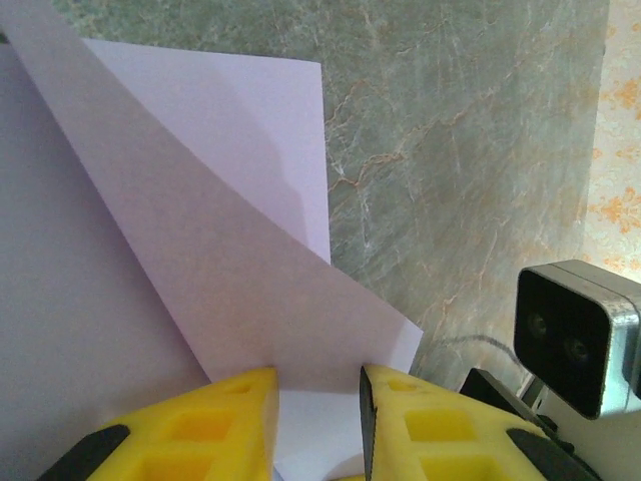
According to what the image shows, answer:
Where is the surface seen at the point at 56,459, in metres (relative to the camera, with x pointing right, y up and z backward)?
(-0.051, -0.043, -0.076)

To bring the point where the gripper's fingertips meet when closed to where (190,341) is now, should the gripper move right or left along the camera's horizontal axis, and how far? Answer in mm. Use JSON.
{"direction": "left", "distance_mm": 28}

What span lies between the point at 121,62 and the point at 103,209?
29 mm

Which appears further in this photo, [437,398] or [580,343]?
[580,343]

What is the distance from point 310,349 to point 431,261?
103 millimetres

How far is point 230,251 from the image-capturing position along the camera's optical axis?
0.081 meters

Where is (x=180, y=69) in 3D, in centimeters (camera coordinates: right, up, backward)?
(-2.9, 3.7, -8.4)

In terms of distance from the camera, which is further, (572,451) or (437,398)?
(572,451)

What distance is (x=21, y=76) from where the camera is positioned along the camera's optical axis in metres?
0.065

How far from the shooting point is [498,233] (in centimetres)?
24.8

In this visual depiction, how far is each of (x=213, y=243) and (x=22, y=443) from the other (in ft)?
0.165

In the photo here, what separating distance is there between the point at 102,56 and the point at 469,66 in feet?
0.548

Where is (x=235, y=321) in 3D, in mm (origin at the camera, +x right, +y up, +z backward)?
(-17, -17, -86)

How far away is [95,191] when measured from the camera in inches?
2.96

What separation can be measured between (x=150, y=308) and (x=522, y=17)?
0.851ft

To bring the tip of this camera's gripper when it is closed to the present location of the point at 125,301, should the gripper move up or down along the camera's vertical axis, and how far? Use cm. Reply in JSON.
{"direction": "up", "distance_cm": 2.2}

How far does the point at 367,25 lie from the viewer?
0.128 metres

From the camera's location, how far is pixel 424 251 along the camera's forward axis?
0.177m

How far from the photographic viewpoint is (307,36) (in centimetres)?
10.9

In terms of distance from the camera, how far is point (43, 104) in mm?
67

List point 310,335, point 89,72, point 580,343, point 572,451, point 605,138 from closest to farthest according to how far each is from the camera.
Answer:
point 89,72 → point 310,335 → point 580,343 → point 572,451 → point 605,138

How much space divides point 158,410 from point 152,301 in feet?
0.079

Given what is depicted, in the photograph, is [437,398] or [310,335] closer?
[437,398]

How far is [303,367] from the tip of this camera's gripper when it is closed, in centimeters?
0.8

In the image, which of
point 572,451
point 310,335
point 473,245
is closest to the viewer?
point 310,335

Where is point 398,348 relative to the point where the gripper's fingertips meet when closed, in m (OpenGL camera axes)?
(0.021, 0.006, -0.011)

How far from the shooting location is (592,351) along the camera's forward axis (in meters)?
0.122
